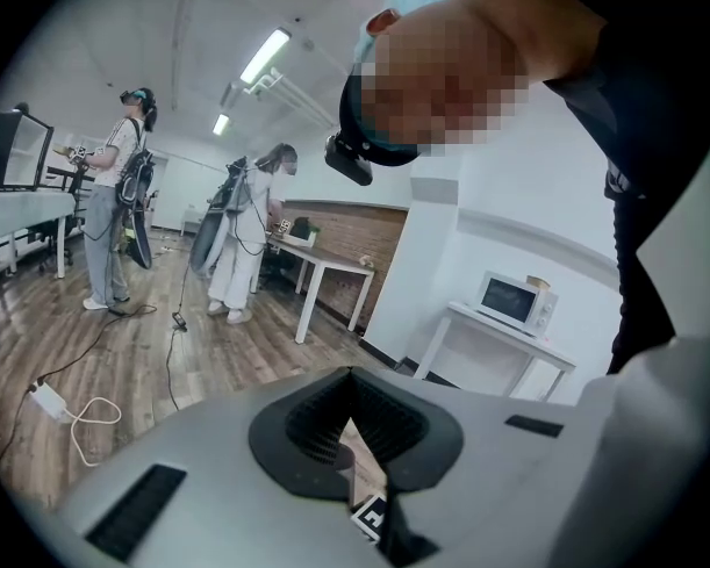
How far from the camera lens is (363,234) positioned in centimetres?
198.4

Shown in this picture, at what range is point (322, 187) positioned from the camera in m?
2.290

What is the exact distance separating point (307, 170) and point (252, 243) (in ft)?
6.855

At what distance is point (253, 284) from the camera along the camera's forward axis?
2039 millimetres

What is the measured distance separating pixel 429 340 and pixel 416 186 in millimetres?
1341

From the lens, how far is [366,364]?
4.648 ft

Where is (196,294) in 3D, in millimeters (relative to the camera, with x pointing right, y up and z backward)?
(-1640, -113, -1438)

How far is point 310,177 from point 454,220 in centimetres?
226.5

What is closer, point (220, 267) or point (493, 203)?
point (493, 203)

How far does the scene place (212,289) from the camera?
121.9 cm

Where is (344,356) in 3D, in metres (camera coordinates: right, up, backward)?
(-0.087, -0.622, -1.442)

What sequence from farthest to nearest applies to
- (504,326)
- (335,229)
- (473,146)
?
1. (335,229)
2. (473,146)
3. (504,326)

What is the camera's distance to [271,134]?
317.7 centimetres

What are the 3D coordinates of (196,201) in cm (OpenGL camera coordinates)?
(-428.8, 226.1, -348.4)

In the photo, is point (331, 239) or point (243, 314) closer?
point (243, 314)

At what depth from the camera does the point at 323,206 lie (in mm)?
2424

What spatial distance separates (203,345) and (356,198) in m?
2.019

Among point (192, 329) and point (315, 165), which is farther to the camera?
point (315, 165)

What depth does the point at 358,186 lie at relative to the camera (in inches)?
74.84

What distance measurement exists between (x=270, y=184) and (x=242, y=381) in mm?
1332

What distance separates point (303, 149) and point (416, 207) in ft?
8.787

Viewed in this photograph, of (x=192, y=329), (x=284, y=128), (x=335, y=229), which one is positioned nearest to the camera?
(x=192, y=329)

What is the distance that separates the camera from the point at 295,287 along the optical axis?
2675 millimetres
